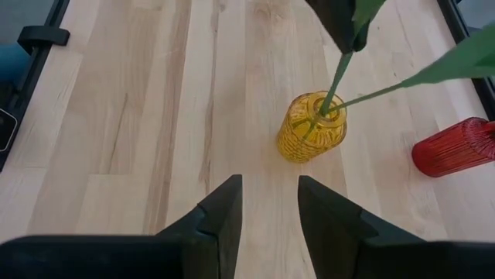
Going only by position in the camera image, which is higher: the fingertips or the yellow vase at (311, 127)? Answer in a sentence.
In the camera image, the yellow vase at (311, 127) appears higher than the fingertips.
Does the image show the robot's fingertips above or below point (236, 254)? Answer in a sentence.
The robot's fingertips appear above point (236, 254) in the image.
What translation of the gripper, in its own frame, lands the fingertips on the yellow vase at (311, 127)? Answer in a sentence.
Move the gripper 55 mm to the right, 24 mm down and 156 mm forward.
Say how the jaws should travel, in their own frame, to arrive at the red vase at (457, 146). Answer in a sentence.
It's 256 mm to the right, 63 mm down and 200 mm forward.
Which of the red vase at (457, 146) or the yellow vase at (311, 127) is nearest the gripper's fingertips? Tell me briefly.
The yellow vase is closer.
